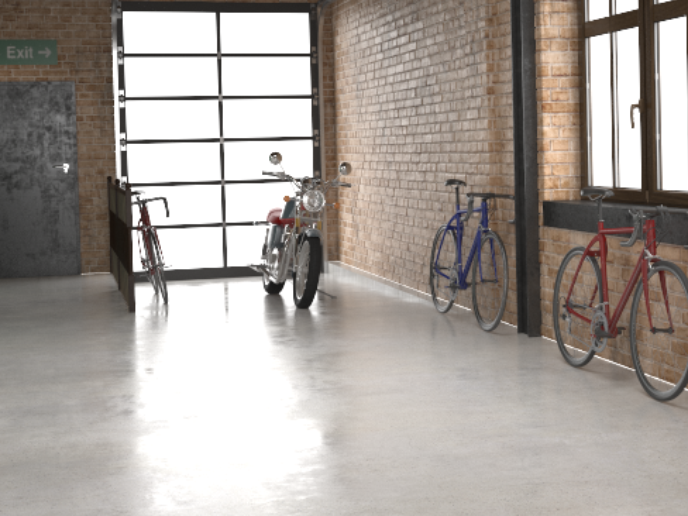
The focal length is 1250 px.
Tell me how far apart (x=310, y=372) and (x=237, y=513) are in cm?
278

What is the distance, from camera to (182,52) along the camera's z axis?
45.7ft

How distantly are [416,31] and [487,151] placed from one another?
7.40 feet

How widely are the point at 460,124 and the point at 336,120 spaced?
455 centimetres

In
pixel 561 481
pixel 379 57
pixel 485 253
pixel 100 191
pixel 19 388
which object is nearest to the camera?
pixel 561 481

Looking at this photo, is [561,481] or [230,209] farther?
[230,209]

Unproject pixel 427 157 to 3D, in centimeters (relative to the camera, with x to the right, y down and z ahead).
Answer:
(72, -87, 1073)

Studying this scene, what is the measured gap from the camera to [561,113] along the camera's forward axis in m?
8.15

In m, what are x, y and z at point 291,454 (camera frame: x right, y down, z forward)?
(-0.22, 0.83, 5.37)

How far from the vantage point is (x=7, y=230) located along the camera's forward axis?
44.7 feet

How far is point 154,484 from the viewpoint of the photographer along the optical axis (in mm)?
4992

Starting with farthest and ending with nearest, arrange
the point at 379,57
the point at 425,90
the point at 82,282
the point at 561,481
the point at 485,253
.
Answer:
1. the point at 82,282
2. the point at 379,57
3. the point at 425,90
4. the point at 485,253
5. the point at 561,481

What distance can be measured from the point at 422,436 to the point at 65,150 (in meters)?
8.97

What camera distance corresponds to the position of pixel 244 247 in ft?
46.8

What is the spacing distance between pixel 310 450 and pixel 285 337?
330cm

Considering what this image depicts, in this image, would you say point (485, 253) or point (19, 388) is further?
point (485, 253)

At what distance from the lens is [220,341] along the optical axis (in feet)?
28.3

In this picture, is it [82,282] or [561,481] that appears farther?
[82,282]

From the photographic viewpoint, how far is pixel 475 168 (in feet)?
30.6

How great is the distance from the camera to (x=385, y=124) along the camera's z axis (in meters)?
12.1

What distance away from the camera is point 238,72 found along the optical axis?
555 inches

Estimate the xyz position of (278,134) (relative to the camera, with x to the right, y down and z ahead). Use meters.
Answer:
(-0.74, -1.41, 14.25)

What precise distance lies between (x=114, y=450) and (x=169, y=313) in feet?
16.2
